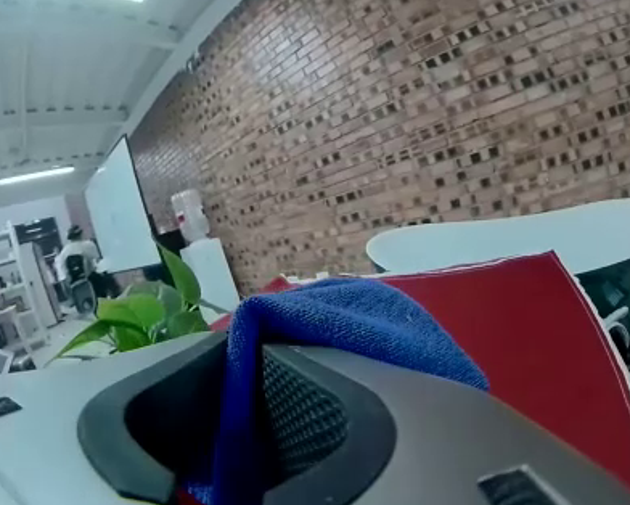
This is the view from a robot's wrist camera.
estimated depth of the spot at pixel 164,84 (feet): 6.1
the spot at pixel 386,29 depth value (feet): 3.4
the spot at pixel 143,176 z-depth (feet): 8.3
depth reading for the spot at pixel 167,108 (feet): 6.4
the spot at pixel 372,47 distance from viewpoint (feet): 3.6
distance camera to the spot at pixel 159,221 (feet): 8.6
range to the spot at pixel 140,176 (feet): 8.4
